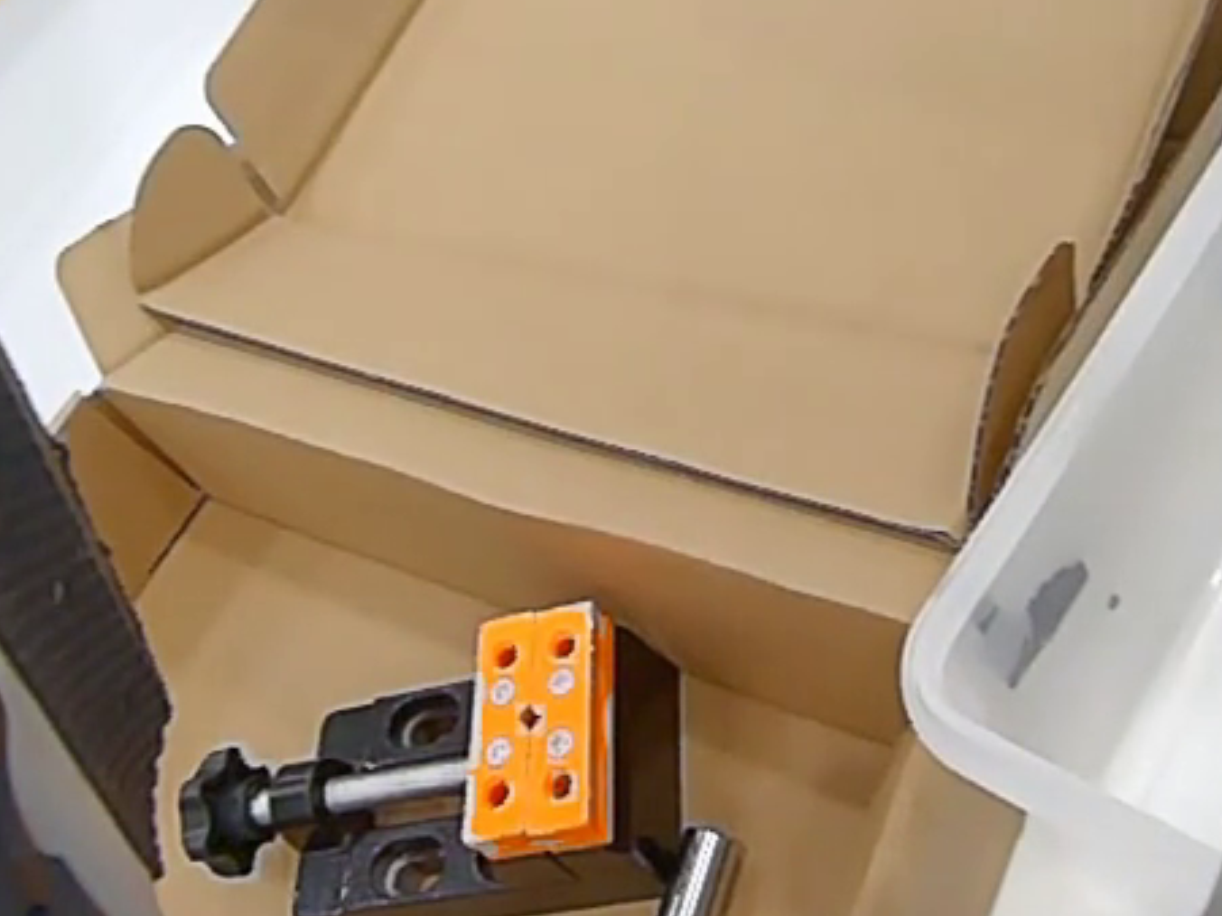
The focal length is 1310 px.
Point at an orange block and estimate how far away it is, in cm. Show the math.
Position in the image: (548, 670)
Edges: (537, 611), (540, 852)
Size in the image = sqrt((540 - 537)^2 + (852 - 611)^2) = 241 px
Physical size: about 5.6 cm
Depth = focal length * physical size / size in the image = 1310 * 5.6 / 241 = 30.4 cm
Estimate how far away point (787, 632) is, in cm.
30.1
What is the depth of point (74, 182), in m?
2.09
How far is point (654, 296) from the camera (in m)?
0.38
